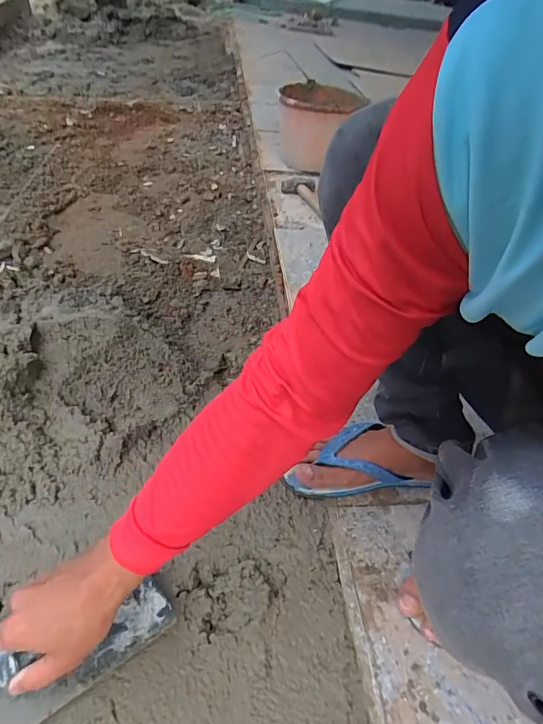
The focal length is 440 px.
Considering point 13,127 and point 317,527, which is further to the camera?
point 13,127

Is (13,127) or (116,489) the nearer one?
(116,489)

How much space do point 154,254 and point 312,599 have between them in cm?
87.3

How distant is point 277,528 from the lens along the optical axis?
0.586m

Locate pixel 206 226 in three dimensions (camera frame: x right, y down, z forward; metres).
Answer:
(-0.182, -0.379, 1.233)

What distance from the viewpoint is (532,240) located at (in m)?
0.194

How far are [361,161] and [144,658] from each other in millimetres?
545

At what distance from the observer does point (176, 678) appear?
0.460 meters

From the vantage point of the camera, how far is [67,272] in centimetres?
102.0

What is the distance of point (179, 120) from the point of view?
1.866m

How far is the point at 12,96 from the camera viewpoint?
189.0 cm

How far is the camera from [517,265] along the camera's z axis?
0.203 m

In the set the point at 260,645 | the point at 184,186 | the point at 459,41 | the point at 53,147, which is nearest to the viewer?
the point at 459,41

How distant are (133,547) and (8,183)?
1.389 m

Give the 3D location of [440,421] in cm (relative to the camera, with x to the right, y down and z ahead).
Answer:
(21.1, 7.4, 55.0)

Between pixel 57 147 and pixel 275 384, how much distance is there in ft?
5.339

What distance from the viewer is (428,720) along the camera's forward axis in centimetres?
45.0

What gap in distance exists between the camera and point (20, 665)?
40.0cm

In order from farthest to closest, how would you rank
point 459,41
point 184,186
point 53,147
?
point 53,147 → point 184,186 → point 459,41

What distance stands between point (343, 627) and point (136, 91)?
229.2 cm

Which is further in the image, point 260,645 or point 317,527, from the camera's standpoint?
point 317,527

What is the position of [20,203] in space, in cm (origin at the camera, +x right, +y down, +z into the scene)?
(-71.1, -45.0, 125.0)

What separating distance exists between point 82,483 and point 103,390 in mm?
156
